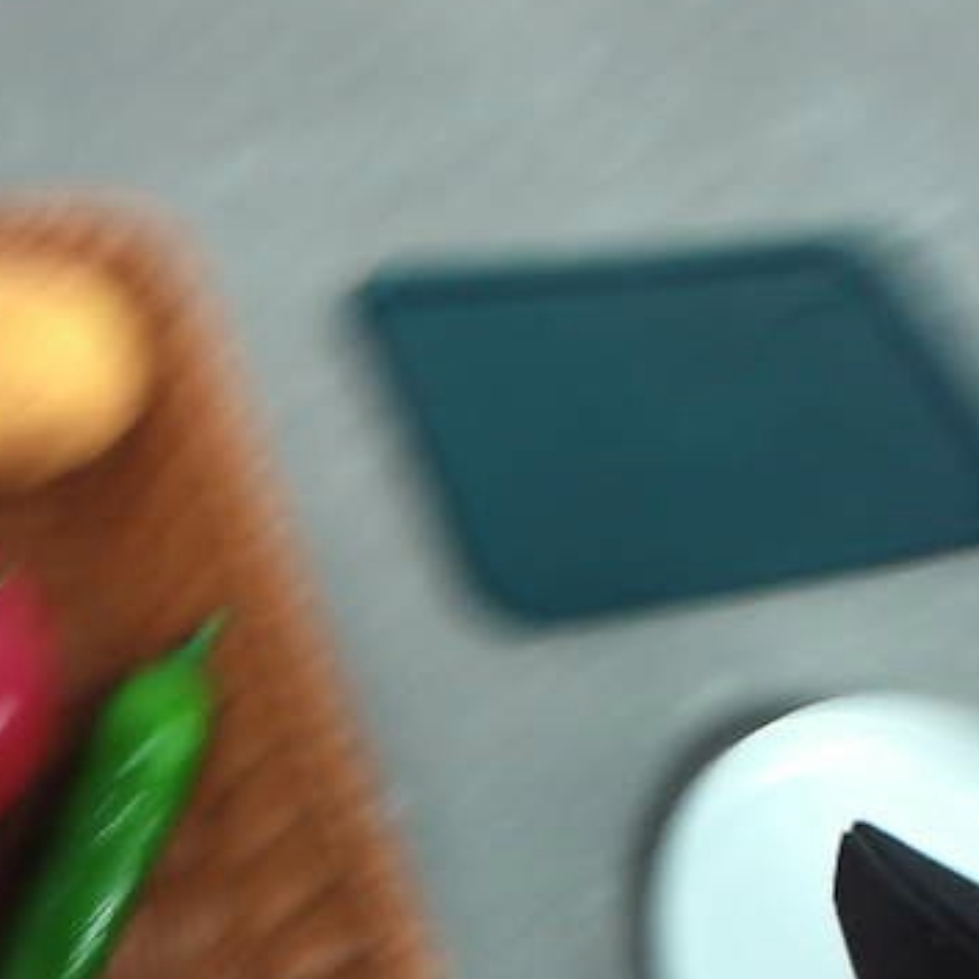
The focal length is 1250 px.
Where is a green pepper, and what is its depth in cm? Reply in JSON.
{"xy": [150, 734], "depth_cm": 33.6}
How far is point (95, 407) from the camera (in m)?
0.374
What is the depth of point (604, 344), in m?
0.509
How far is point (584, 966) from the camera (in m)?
0.375
